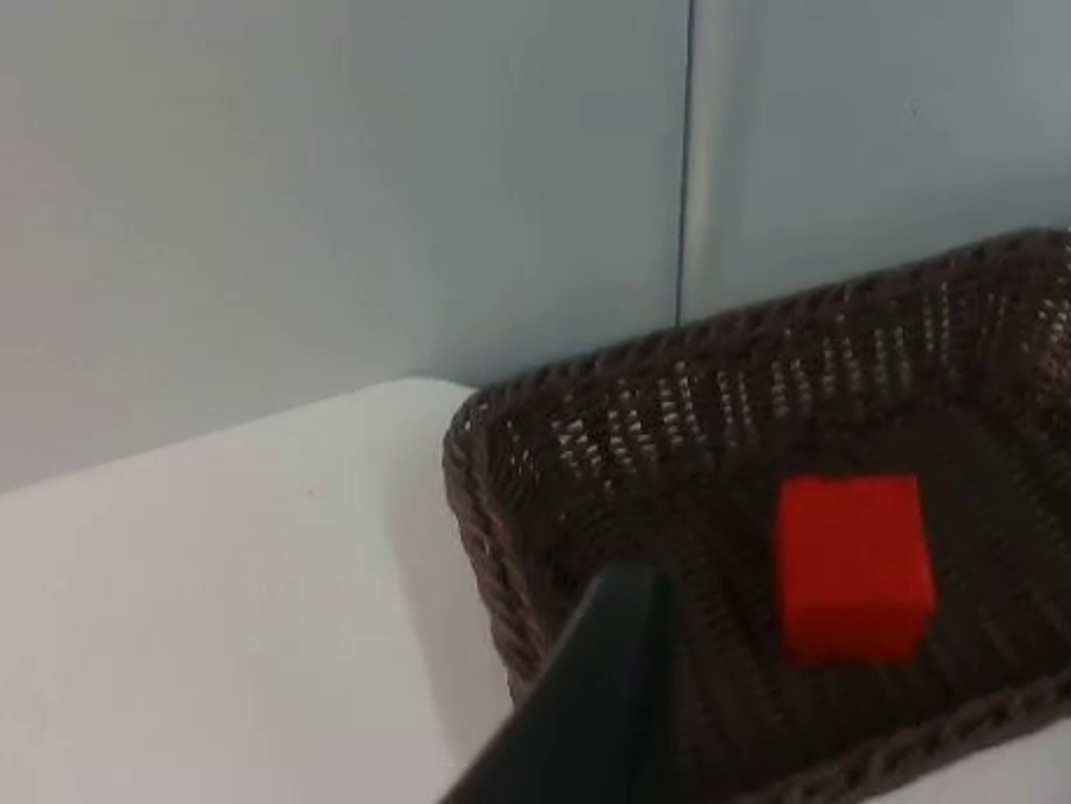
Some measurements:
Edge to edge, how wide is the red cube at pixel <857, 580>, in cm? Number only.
5.2
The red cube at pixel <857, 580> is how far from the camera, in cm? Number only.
49.1
